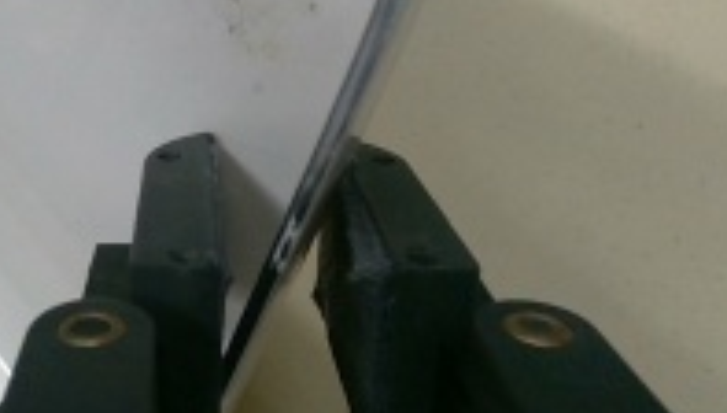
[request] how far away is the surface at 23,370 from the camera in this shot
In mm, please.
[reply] 61 millimeters.
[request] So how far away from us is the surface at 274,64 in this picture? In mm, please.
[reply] 92 millimeters.
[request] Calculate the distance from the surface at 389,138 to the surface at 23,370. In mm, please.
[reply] 115 millimeters.
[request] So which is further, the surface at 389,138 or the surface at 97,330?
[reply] The surface at 389,138.
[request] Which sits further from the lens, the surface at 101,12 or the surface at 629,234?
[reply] The surface at 629,234.
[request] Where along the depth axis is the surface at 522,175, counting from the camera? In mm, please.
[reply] 161 millimeters.
